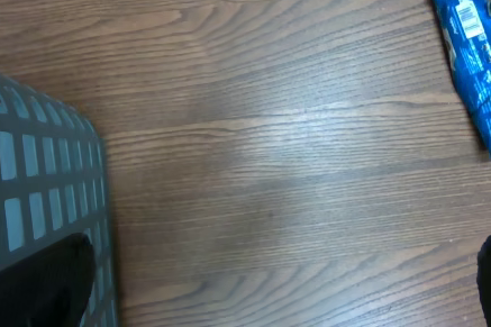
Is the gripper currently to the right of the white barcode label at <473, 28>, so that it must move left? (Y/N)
N
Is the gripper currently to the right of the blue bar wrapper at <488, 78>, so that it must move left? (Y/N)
N
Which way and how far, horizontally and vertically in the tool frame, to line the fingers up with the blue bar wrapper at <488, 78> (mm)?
Go 214 mm right and 49 mm down.
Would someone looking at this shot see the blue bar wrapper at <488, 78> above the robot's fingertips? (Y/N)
Y.
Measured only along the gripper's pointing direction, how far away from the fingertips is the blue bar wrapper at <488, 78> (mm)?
289 mm ahead.
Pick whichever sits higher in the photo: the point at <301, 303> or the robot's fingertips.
In the photo, the robot's fingertips appear higher than the point at <301, 303>.
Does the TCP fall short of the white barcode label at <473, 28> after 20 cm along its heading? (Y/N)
Y
